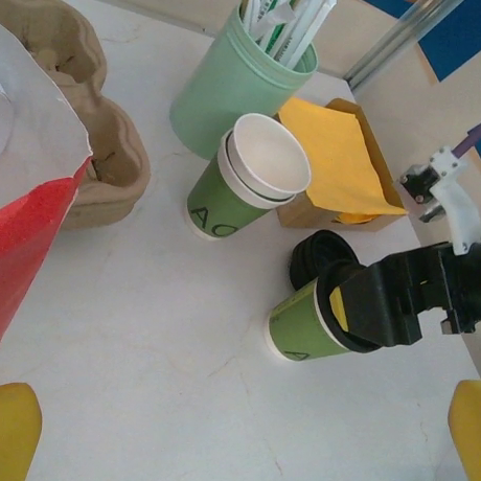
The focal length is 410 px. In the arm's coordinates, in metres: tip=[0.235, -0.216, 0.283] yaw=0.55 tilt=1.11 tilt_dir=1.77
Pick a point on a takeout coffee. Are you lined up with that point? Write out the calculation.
Takeout coffee: at (297, 326)
Going straight down, the gripper lands at: (28, 468)
Error right in the image ≈ 0.198 m
Error up in the image ≈ 0.125 m
Image right, in the arm's axes = (cos(yaw), sin(yaw)) = (cos(0.55), sin(0.55)) = (0.853, 0.523)
Image up, in the arm's axes = (-sin(yaw), cos(yaw)) = (-0.523, 0.853)
Move = error right × image right + error up × image up = 0.198 × (0.853, 0.523) + 0.125 × (-0.523, 0.853) = (0.104, 0.210) m
New position = tip + move = (0.235, -0.216) + (0.104, 0.210) = (0.339, -0.006) m
Length of the move = √(0.104² + 0.210²) = 0.234 m
Lined up (within 0.02 m)? 0.234 ≥ 0.02, so no
